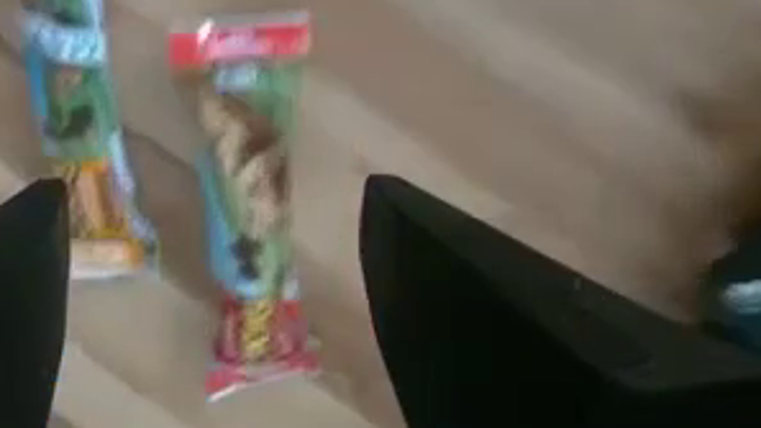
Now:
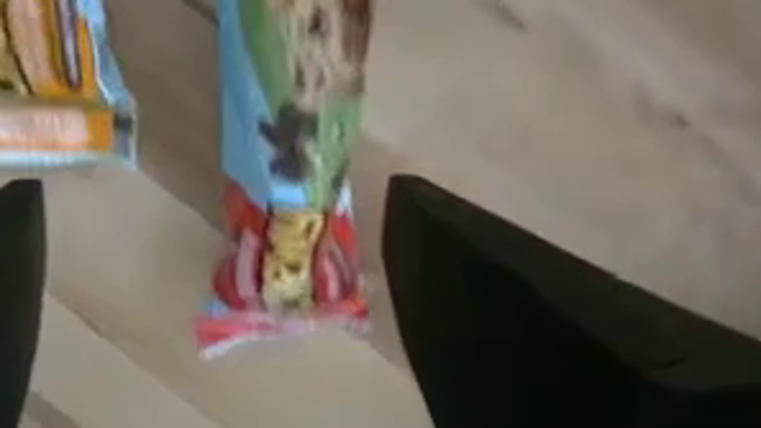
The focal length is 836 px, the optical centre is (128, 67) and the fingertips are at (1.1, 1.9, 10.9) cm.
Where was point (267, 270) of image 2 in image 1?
[244, 336]
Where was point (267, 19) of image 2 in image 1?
[228, 187]
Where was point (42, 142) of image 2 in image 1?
[99, 263]
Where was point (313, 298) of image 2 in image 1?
[275, 356]
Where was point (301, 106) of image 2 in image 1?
[251, 237]
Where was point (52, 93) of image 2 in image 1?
[103, 233]
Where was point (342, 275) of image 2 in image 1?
[294, 338]
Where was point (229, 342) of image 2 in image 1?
[226, 389]
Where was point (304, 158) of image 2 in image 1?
[257, 267]
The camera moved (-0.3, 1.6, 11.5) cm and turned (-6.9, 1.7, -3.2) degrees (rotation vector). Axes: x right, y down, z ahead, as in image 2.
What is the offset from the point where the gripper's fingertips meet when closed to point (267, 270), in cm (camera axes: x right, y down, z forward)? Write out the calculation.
Same point in image 1: (244, 336)
Lens distortion: small
Without the rotation = (244, 336) rotated by (6.9, -1.7, 3.2) degrees = (204, 233)
Disparity in x = 204 − 267 = -63 px
Pixels from centre = 204 − 128 = 76 px
Depth = (focal length × move right − pixels from centre × move ahead) / disparity = (836 × (-0.3) − 76 × 11.5) / (-63) = (-250.8 − 874) / (-63) = -1124.8 / (-63) = 17.9 cm
Right of the camera = (x − centre x) × depth / focal length = (267 − 128) × 17.9 / 836 = 3.0 cm
Down from the camera = (y − centre y) × depth / focal length = (270 − 67) × 17.9 / 836 = 4.3 cm
Offset = (right, down, depth) − fingertips = (3.0, 4.3, 17.9) − (1.1, 1.9, 10.9) = (1.9, 2.4, 7.0) cm
Between the fingers? no
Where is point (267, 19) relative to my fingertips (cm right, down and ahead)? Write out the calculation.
Same point in image 1: (228, 187)
Lens distortion: small
Without the rotation = (228, 187) rotated by (6.9, -1.7, 3.2) degrees = (198, 90)
Disparity in y = 90 − 19 = 71 px
Pixels from centre = 90 − 67 = 23 px
Depth = (focal length × move down − pixels from centre × move ahead) / disparity = (836 × 1.6 − 23 × 11.5) / 71 = (1337.6 − 264.5) / 71 = 1073.1 / 71 = 15.1 cm
Right of the camera = (x − centre x) × depth / focal length = (267 − 128) × 15.1 / 836 = 2.5 cm
Down from the camera = (y − centre y) × depth / focal length = (19 − 67) × 15.1 / 836 = -0.9 cm
Offset = (right, down, depth) − fingertips = (2.5, -0.9, 15.1) − (1.1, 1.9, 10.9) = (1.4, -2.8, 4.2) cm
Between the fingers? no
